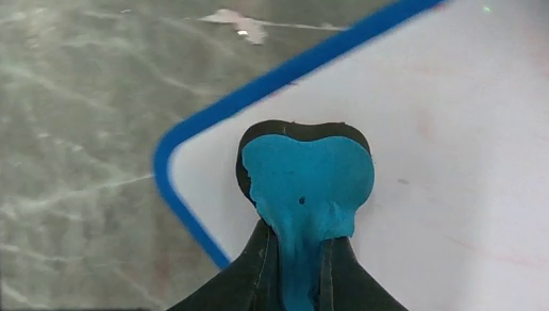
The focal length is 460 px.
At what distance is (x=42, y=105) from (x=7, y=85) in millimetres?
17

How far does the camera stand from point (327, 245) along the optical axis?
120 mm

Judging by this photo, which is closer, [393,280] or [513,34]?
[513,34]

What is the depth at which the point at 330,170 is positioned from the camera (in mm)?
123

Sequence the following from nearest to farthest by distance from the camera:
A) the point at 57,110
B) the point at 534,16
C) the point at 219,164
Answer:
the point at 534,16
the point at 219,164
the point at 57,110

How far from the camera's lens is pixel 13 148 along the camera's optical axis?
244 mm

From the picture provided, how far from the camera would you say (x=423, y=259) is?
146 millimetres

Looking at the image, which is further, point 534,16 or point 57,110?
point 57,110

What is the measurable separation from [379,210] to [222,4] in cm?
15.8

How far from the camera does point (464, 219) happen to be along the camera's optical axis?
0.14 metres

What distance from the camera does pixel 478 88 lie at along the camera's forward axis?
120 mm

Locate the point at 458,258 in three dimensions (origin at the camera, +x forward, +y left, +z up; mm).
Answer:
(143, -60, -33)

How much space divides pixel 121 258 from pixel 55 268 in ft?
0.11

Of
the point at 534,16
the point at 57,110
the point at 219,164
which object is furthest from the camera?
the point at 57,110

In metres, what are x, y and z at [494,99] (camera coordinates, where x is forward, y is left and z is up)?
(0.121, -0.060, 0.015)

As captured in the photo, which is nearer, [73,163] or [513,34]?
[513,34]

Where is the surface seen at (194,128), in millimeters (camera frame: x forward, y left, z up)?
(148, 24, 8)

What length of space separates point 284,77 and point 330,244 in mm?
48

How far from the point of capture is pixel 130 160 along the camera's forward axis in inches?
9.96

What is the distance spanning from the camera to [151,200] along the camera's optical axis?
0.26 meters

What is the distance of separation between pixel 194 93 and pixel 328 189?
14.9 cm

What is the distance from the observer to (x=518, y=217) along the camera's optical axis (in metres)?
0.13

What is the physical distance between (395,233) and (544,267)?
0.05 m
